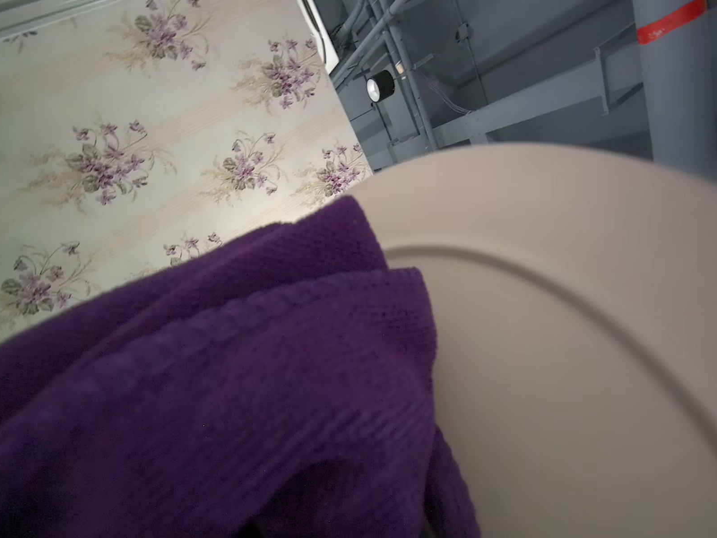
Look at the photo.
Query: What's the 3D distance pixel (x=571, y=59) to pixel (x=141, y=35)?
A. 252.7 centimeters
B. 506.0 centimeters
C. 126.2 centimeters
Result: A
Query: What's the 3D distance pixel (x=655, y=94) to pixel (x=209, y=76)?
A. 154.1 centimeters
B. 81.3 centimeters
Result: A
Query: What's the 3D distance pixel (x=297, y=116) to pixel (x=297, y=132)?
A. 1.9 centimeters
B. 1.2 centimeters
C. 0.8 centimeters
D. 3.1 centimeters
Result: D
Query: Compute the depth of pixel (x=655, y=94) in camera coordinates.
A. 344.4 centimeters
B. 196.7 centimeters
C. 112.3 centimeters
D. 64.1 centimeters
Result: C
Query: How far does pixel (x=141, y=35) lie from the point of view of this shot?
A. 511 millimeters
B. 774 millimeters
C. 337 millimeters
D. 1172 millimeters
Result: A
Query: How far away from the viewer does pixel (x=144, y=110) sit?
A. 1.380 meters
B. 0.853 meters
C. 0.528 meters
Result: C
